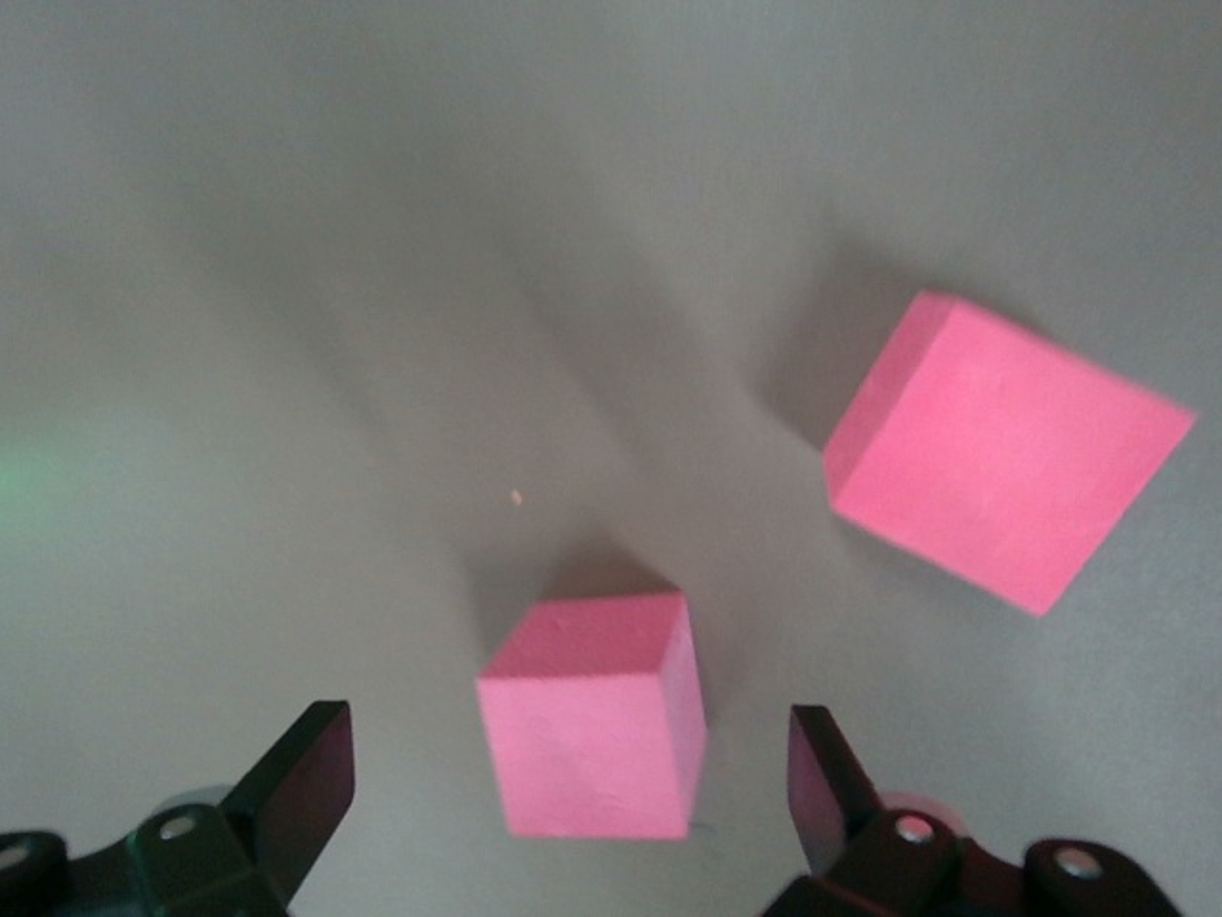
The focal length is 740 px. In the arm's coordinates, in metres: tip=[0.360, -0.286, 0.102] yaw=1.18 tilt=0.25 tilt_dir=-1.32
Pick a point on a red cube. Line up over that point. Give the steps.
Red cube: at (589, 719)
Going straight down, the gripper lands at: (650, 564)
Error right in the image ≈ -0.010 m
Error up in the image ≈ -0.029 m
Image right, in the arm's axes = (cos(yaw), sin(yaw)) = (cos(1.18), sin(1.18)) = (0.381, 0.925)
Image up, in the arm's axes = (-sin(yaw), cos(yaw)) = (-0.925, 0.381)
Move = error right × image right + error up × image up = -0.010 × (0.381, 0.925) + (-0.029) × (-0.925, 0.381) = (0.023, -0.020) m
Target = tip + move = (0.360, -0.286) + (0.023, -0.020) = (0.383, -0.306) m
Distance to move = √(0.023² + (-0.020)²) = 0.030 m
Lined up already (within 0.02 m)? 0.030 ≥ 0.02, so no
